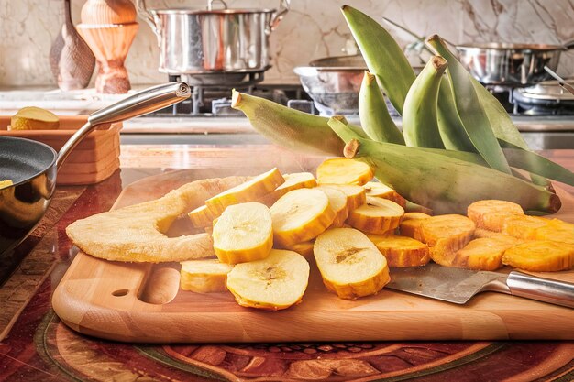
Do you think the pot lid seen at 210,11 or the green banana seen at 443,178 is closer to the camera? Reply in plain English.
Between the pot lid seen at 210,11 and the green banana seen at 443,178, the lens is nearest to the green banana.
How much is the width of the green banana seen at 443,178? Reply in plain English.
The width across the green banana seen at 443,178 works out to 54 mm.
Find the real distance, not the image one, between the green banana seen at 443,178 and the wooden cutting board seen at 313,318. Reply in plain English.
The real-world distance between the green banana seen at 443,178 and the wooden cutting board seen at 313,318 is approximately 268 mm.
